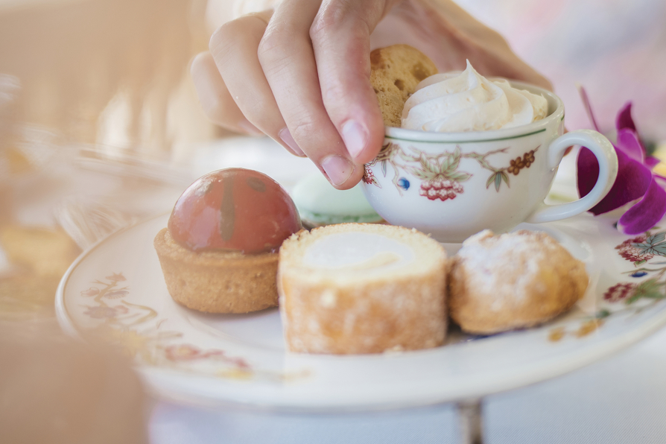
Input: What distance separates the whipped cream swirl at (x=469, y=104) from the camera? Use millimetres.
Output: About 352 millimetres.
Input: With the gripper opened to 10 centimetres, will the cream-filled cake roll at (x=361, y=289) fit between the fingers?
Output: yes
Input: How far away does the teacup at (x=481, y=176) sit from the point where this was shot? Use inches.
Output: I'd estimate 13.7 inches.
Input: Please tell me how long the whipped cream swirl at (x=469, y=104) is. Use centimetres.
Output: Maybe 5.4 centimetres.
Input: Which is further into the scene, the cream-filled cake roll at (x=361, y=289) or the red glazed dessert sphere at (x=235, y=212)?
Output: Farther: the red glazed dessert sphere
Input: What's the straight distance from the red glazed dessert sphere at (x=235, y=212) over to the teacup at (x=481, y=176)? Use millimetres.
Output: They're about 93 millimetres apart.
